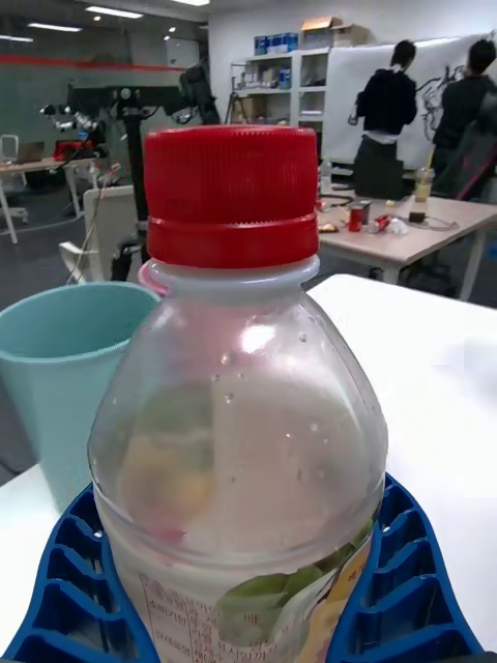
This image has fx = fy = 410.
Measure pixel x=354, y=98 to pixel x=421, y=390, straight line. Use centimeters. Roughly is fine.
Around 631 cm.
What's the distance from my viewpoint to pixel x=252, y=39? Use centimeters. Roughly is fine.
I'd estimate 698 cm.
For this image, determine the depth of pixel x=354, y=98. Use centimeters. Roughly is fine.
It's roughly 575 cm from the lens.
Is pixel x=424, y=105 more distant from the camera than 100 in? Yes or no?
Yes.
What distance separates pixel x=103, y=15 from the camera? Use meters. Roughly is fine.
That's 6.42 m.
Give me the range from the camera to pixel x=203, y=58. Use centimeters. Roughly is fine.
Estimated at 757 cm.
